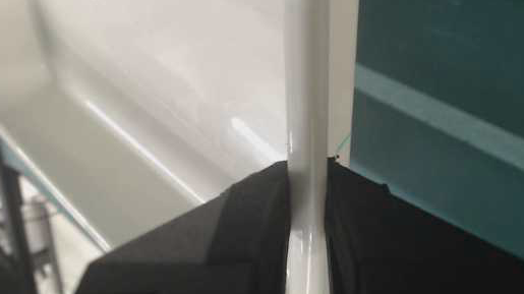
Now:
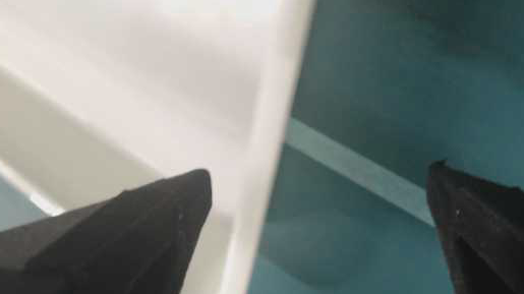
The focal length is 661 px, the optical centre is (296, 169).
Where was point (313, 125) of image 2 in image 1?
[442, 103]
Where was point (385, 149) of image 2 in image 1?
[516, 120]
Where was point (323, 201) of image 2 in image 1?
[454, 178]
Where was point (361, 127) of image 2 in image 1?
[491, 101]
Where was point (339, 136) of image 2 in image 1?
[468, 112]
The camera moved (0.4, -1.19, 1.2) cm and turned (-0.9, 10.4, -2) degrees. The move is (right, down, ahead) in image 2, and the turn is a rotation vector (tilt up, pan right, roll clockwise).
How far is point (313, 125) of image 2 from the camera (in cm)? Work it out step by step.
In image 1: (442, 103)
Lens distortion: small
Without the rotation = (442, 103) rotated by (0.9, -10.4, 2) degrees = (322, 97)
Parallax in y = 97 - 125 = -28 px
Pixels from centre = 97 - 169 = -72 px
Depth = (focal length * move down - pixels from centre * move ahead) / parallax = (661 * (-1.19) - (-72) * 1.2) / (-28) = (-786.59 - (-86.4)) / (-28) = -700.19 / (-28) = 25.0 cm
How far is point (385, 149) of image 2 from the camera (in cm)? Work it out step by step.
In image 1: (516, 120)
Lens distortion: small
Without the rotation = (516, 120) rotated by (0.9, -10.4, 2) degrees = (391, 117)
Parallax in y = 117 - 149 = -32 px
Pixels from centre = 117 - 169 = -52 px
Depth = (focal length * move down - pixels from centre * move ahead) / parallax = (661 * (-1.19) - (-52) * 1.2) / (-32) = (-786.59 - (-62.4)) / (-32) = -724.19 / (-32) = 22.6 cm
